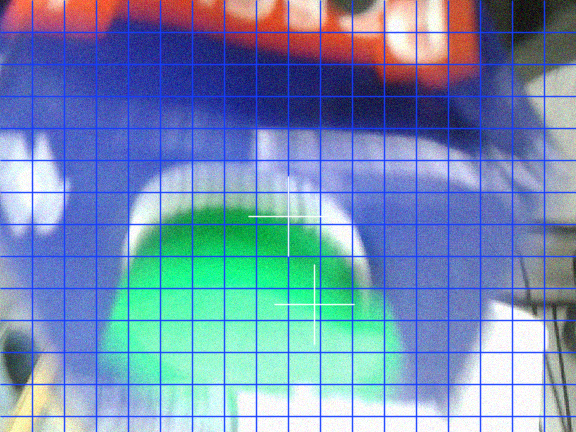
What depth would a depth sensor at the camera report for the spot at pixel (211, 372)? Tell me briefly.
That's 13.5 cm.
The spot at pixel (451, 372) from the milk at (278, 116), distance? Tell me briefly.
13.0 cm
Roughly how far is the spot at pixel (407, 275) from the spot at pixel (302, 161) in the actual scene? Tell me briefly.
Just about 5.0 cm.
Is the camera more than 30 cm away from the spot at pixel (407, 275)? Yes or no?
No
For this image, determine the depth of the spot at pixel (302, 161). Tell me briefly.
Estimated at 8.3 cm.
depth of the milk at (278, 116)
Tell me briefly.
Somewhere near 7.7 cm.
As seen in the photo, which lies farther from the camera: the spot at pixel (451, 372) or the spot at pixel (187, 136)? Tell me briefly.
The spot at pixel (451, 372) lies farther out.
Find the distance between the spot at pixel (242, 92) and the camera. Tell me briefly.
Roughly 7.6 cm from the viewpoint.
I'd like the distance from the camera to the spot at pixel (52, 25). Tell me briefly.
Roughly 7.6 cm.
